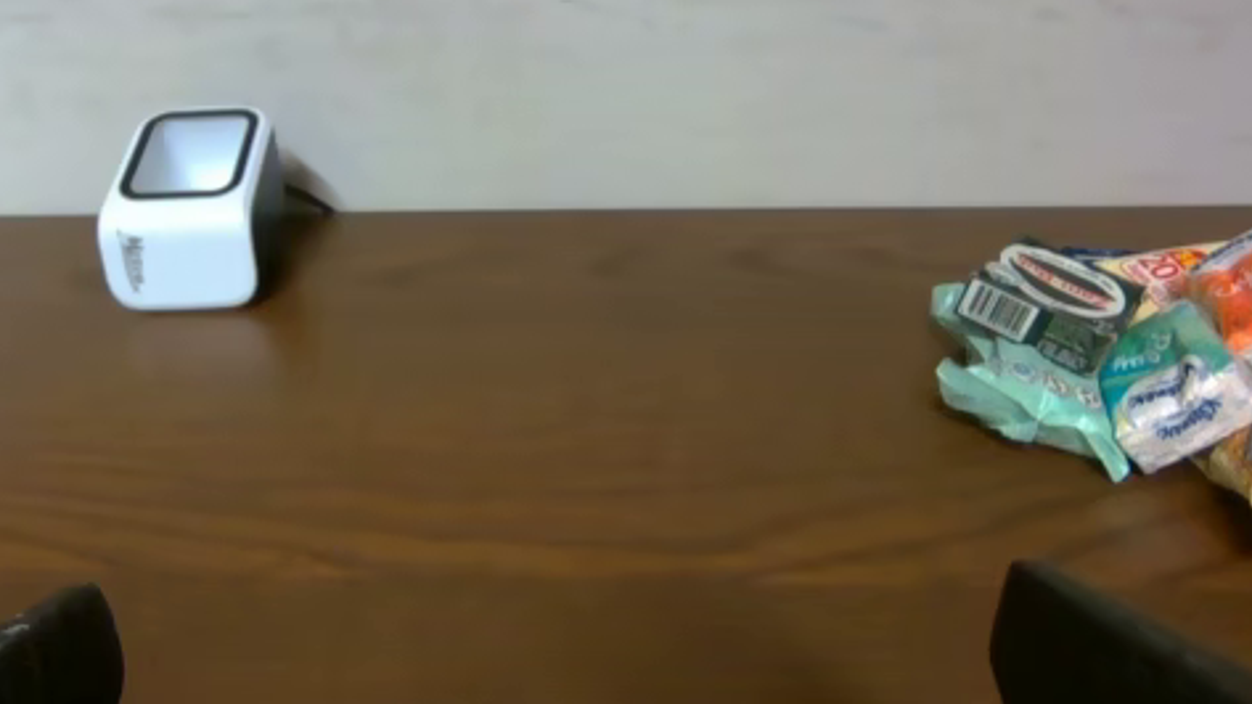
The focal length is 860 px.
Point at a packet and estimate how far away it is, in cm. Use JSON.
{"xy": [1036, 400], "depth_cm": 36.8}
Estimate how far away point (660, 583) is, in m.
0.32
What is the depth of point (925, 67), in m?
0.56
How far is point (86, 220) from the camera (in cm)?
62.5
